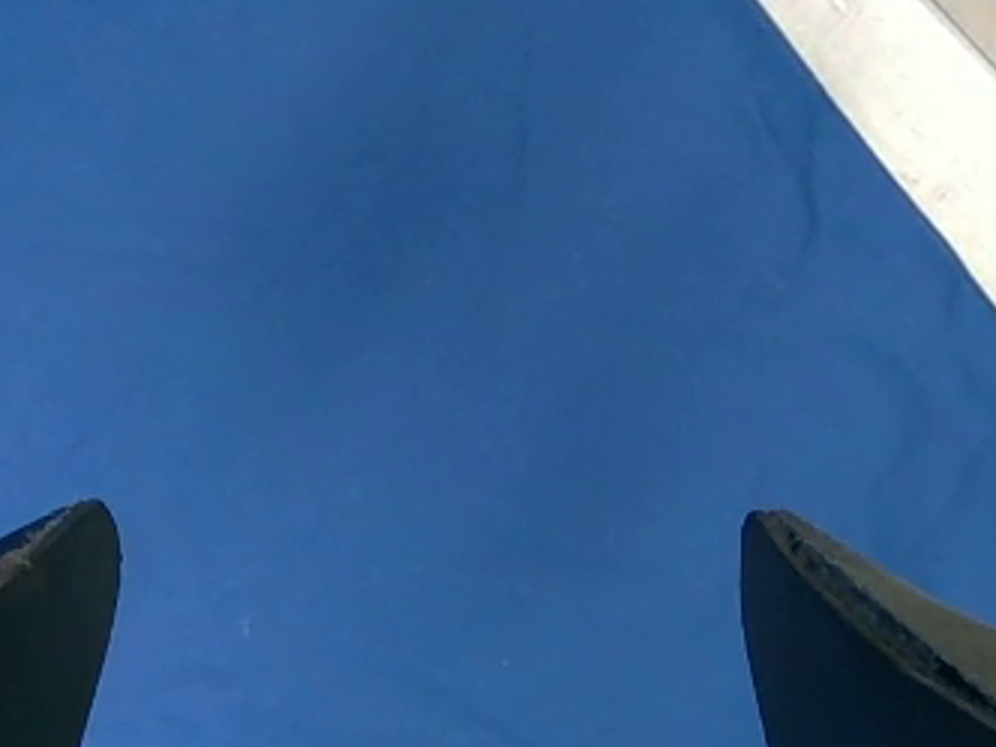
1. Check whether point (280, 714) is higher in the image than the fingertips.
no
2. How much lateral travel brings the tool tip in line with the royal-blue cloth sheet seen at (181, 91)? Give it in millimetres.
78 mm left
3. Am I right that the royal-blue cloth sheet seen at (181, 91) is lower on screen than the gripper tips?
no
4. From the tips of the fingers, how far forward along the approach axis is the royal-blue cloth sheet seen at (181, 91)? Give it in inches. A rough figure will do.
~7 in
